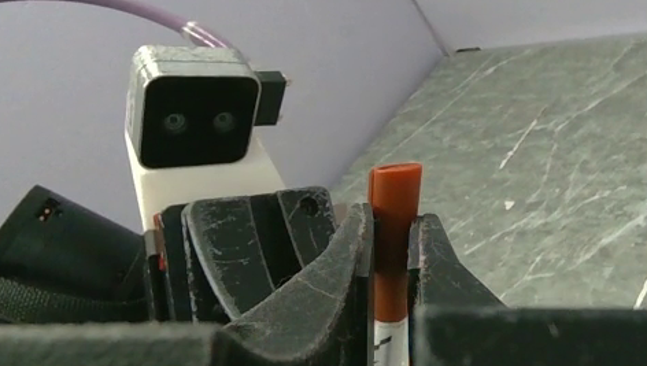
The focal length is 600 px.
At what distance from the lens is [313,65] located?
0.860 meters

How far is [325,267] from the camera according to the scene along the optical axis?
4.27 inches

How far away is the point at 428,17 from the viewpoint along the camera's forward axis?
0.944m

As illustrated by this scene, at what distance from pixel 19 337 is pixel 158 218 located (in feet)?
0.619

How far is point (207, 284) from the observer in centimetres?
21.1

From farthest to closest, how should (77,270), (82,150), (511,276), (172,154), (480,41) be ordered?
(480,41)
(82,150)
(511,276)
(77,270)
(172,154)

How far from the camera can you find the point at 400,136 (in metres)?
0.845

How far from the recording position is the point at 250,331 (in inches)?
3.15

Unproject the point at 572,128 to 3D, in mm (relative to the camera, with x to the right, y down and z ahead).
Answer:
(271, -59, 612)

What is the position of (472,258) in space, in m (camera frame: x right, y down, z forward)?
(0.147, 0.074, 0.574)

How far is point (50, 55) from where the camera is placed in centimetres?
69.8

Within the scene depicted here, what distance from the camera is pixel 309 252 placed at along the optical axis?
219mm

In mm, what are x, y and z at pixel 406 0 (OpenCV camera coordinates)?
(133, -291, 930)

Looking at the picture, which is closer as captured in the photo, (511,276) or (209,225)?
(209,225)

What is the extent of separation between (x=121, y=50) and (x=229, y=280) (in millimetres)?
596

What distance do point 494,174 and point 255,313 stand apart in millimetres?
593

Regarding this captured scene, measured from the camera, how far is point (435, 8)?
91.6 cm

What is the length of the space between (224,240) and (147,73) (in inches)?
2.53

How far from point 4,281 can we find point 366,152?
0.650 meters

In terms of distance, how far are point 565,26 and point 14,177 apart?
2.232 feet

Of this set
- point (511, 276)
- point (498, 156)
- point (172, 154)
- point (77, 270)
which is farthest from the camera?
point (498, 156)

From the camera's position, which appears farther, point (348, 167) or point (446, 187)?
point (348, 167)
